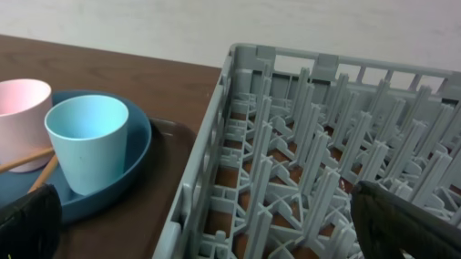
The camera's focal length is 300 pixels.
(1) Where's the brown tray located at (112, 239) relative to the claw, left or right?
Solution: I'm going with left.
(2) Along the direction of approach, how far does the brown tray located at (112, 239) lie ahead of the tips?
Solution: 0.119 metres along the approach axis.
